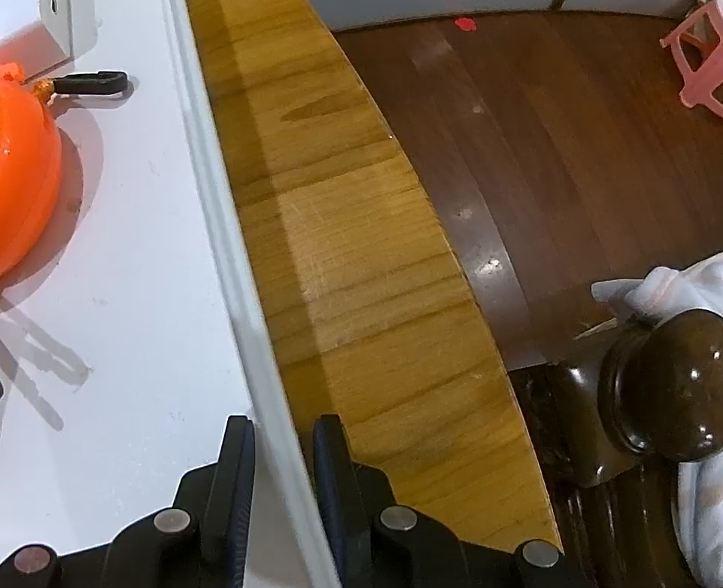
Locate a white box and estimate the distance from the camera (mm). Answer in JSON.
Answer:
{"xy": [4, 25], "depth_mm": 116}

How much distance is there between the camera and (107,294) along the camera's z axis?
12.8 cm

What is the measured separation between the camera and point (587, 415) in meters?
0.344

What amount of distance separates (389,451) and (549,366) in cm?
30.3

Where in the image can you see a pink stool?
[721,58]

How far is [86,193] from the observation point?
0.441 feet

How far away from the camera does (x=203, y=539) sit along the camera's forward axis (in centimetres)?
6.9

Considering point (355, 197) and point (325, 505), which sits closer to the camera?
point (325, 505)

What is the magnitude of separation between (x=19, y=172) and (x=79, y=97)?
0.057 m

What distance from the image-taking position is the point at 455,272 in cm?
14.4

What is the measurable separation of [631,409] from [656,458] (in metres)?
0.121

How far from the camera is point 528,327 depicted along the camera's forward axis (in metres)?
0.829

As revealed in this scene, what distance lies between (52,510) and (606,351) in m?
0.391

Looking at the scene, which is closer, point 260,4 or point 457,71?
point 260,4

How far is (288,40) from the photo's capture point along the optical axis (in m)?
0.159

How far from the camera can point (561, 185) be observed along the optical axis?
0.916 m

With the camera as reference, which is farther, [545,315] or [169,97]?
[545,315]

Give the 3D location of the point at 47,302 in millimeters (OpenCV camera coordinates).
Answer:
(-101, 2, 125)

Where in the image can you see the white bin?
(230, 261)

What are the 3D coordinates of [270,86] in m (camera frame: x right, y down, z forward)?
(-0.030, -0.075, 0.153)
